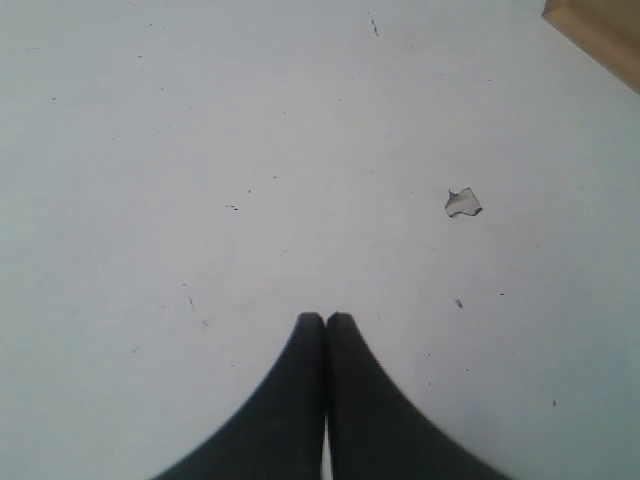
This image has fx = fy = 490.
For the spot at pixel x=472, y=366 and the spot at pixel x=139, y=69, which is farther from the camera?
The spot at pixel x=139, y=69
I'd like to know the distance between the spot at pixel x=556, y=211 and the spot at pixel x=420, y=248. No need to be exact. Write numbers in words.
Eight centimetres
Check: the spot at pixel x=592, y=184 nearer than 70 centimetres to camera?
Yes
Assess if the spot at pixel x=420, y=248 is at a larger distance from the camera than the spot at pixel x=233, y=168.
No
how far is the spot at pixel x=592, y=184 from the spot at pixel x=233, y=168 in real life
No need to be exact. Write numbers in words.
Twenty-two centimetres
